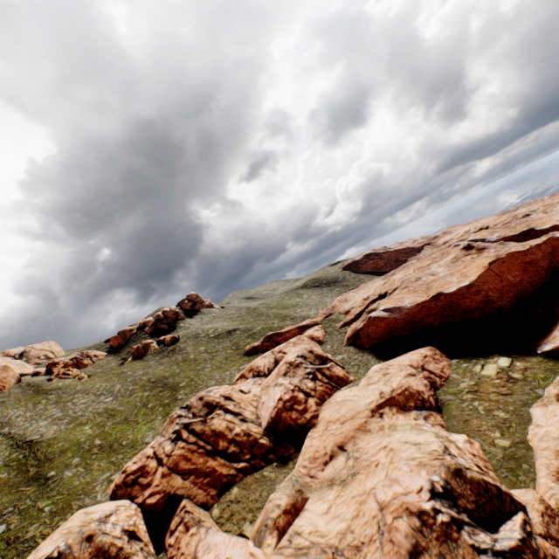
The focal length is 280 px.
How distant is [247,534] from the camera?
2409 cm

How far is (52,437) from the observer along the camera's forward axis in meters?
43.8

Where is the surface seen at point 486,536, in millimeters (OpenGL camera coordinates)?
(11446, -14193, -15422)

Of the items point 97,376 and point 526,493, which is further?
point 97,376

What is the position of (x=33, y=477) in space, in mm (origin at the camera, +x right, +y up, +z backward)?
(-32548, -26189, -37000)

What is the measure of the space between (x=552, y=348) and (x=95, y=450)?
201 feet

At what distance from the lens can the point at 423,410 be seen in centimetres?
2989

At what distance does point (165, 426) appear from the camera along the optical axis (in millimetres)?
35062

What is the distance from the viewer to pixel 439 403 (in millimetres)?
31422

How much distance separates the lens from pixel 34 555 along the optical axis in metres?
21.7

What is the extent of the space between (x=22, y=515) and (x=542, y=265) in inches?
3085

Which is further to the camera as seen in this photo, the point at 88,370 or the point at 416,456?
the point at 88,370

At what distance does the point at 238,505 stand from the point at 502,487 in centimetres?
2202

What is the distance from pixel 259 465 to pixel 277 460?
6.48 feet

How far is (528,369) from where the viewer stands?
32.7 m

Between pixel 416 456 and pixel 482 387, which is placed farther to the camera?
pixel 482 387

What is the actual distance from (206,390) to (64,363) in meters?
54.6

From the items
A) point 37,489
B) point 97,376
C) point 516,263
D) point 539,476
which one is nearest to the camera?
point 539,476

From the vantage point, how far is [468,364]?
3675 centimetres

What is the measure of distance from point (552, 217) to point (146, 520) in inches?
3472

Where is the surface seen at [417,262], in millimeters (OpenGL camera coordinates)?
(36003, 4429, -72688)

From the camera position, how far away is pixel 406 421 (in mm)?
28000

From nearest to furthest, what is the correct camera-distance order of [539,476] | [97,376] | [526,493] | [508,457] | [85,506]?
[526,493] < [539,476] < [508,457] < [85,506] < [97,376]
